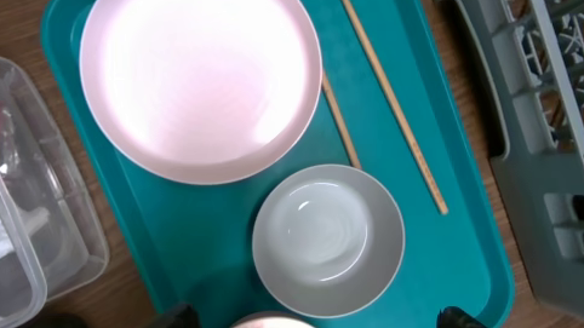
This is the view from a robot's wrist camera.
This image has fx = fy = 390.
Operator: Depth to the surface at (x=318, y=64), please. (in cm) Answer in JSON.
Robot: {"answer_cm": 33.4}
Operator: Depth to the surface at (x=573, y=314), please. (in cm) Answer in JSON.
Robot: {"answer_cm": 33.0}
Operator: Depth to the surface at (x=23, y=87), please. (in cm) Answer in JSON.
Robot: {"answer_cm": 31.9}
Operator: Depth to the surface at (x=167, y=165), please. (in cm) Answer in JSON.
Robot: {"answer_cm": 32.6}
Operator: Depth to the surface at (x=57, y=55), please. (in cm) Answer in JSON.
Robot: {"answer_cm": 31.9}
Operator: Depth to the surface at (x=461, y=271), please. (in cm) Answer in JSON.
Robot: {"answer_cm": 36.1}
